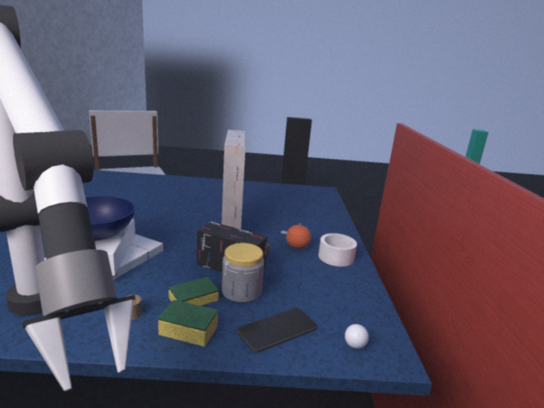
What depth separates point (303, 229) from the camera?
41.45 inches

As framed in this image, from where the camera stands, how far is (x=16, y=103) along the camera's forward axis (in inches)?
19.61

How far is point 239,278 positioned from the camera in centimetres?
79.6

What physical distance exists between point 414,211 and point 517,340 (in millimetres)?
596

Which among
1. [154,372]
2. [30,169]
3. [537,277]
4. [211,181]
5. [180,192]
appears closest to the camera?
[30,169]

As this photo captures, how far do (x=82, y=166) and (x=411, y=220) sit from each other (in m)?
1.10

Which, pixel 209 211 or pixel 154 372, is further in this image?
pixel 209 211

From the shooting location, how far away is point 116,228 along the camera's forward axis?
85.0cm

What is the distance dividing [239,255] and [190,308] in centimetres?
14.5

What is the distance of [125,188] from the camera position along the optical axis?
1.41m

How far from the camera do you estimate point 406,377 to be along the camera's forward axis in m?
0.66

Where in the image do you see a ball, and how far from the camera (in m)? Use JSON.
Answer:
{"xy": [356, 336], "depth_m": 0.700}

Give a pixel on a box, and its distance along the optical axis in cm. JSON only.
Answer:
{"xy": [233, 178], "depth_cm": 99.4}

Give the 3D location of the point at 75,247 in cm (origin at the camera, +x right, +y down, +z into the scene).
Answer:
(-22.0, 4.8, 43.5)

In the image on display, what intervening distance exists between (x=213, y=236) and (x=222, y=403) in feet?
3.02

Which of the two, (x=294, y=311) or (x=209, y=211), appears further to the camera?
(x=209, y=211)

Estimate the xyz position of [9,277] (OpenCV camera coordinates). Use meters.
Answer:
(-0.567, 0.160, 0.842)

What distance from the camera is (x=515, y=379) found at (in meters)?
0.75

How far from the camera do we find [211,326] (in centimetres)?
70.7

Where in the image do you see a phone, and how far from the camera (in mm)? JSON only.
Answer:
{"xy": [276, 330], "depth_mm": 739}
